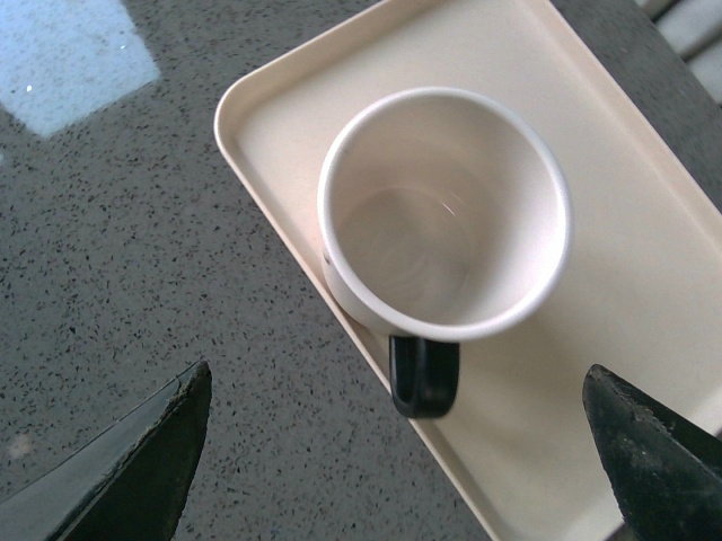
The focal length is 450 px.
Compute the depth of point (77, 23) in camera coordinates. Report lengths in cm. Estimated at 25.5 centimetres.
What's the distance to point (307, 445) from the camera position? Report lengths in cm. About 22.7 centimetres from the camera.
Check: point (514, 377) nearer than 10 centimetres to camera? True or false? false
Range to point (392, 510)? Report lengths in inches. Its depth is about 8.9 inches.
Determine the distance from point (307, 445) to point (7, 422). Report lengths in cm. It's about 14.2 centimetres.
